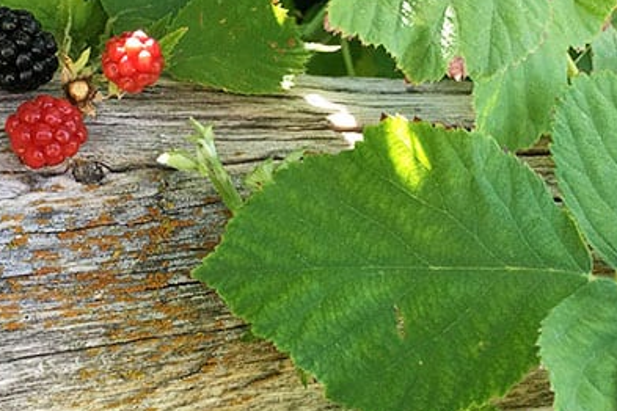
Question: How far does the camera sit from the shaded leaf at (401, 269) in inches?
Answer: 10.9

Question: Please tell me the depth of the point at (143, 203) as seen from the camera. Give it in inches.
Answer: 11.4

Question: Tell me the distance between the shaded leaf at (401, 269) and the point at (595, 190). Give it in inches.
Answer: 1.7

